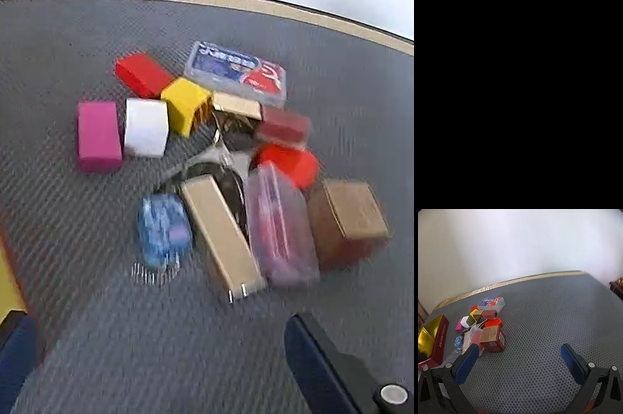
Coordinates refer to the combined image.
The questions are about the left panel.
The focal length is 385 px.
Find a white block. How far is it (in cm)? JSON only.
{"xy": [146, 127], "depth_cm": 27.3}
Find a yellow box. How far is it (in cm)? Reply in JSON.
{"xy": [186, 102], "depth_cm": 29.0}
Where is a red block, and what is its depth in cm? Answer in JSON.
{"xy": [143, 72], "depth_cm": 32.6}
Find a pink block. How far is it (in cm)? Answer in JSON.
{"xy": [99, 135], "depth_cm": 27.6}
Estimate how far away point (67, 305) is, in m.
0.220
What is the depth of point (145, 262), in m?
0.243
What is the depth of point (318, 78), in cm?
40.4
